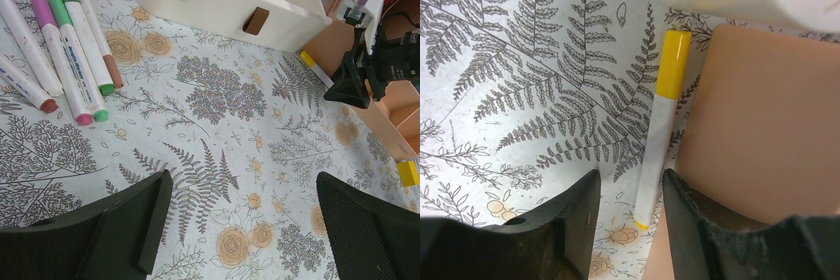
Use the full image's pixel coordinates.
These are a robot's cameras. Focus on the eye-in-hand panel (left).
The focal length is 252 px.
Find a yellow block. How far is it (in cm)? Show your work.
Position in the image: (407, 172)
Edge pixels: (404, 161), (412, 186)
Span in the image = sqrt((412 - 404)^2 + (186 - 161)^2) = 26 px
True span: about 5.2 cm
Distance = focal length * true span / span in the image = 252 * 5.2 / 26 = 50.4 cm
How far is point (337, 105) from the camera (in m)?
0.47
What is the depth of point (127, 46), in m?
0.26
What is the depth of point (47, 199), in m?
0.19
